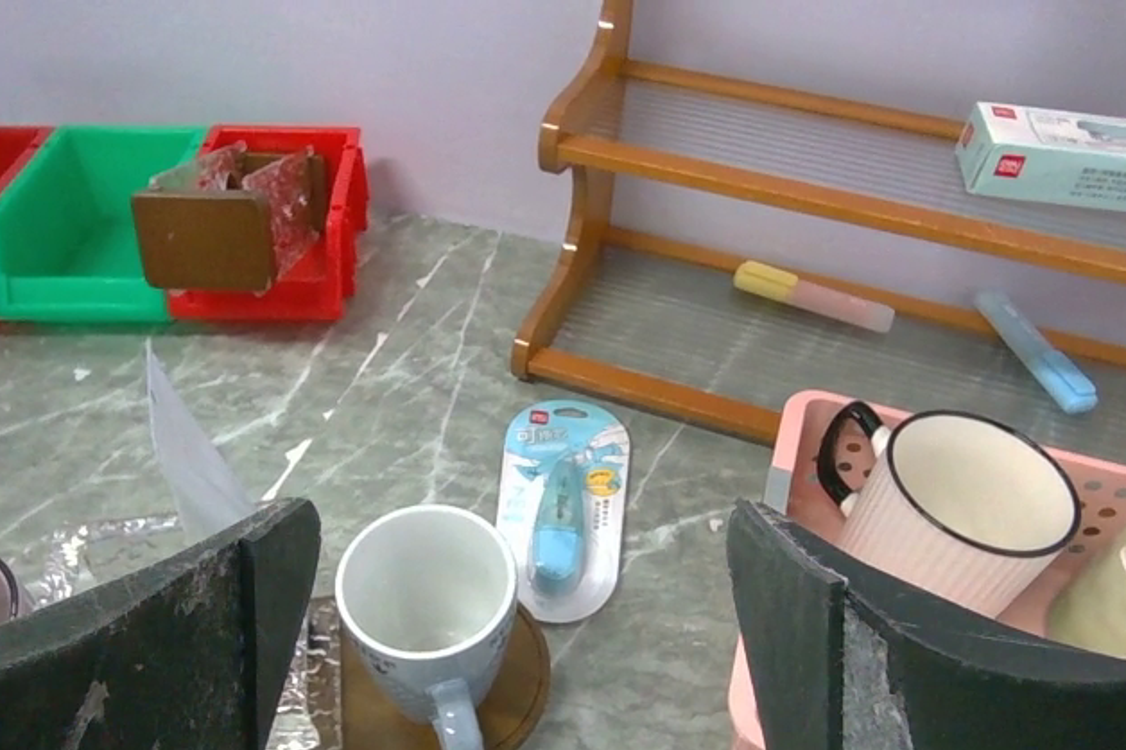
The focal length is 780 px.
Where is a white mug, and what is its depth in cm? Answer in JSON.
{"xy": [427, 564], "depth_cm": 33.2}
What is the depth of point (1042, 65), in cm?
47.0
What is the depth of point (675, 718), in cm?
37.9
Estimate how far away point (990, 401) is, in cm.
53.2
